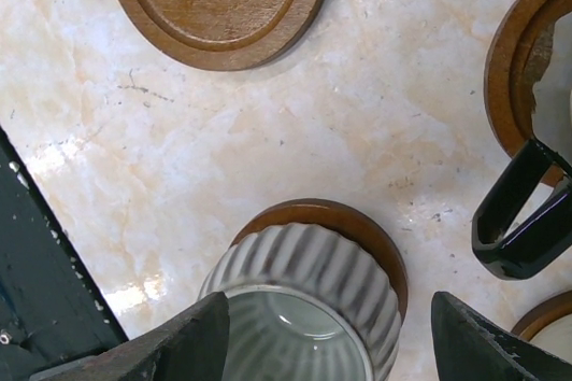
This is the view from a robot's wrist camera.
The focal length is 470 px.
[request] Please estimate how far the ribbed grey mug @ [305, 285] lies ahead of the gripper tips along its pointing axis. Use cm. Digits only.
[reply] 2.6
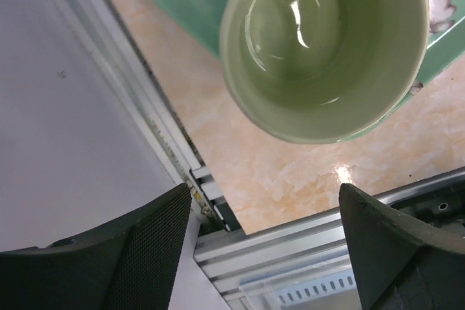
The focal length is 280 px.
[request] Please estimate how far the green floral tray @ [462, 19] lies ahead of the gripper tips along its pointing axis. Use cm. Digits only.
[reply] 11.8
